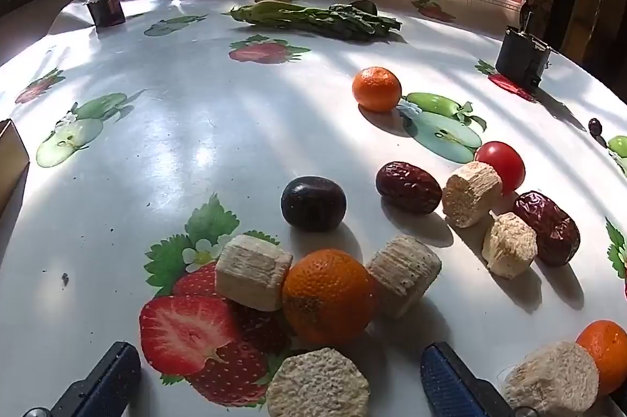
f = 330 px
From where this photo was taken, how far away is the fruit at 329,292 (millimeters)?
Close to 98 millimeters.
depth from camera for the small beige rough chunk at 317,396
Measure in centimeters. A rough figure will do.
It's about 9 centimeters away.
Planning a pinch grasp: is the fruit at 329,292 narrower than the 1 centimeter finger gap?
No
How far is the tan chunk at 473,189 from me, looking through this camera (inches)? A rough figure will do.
Depth: 5 inches.
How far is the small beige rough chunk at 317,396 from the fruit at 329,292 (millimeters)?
It comes to 31 millimeters.
